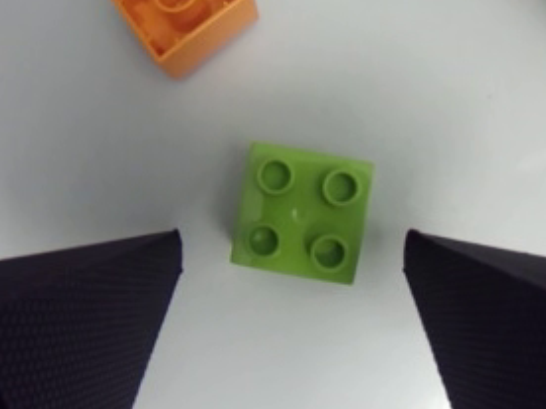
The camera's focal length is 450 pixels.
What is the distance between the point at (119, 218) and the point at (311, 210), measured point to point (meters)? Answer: about 0.062 meters
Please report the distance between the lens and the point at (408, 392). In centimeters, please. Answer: about 12.8 centimeters
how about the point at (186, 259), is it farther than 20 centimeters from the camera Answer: no
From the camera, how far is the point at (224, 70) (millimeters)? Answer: about 131 millimeters
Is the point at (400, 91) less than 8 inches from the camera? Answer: yes
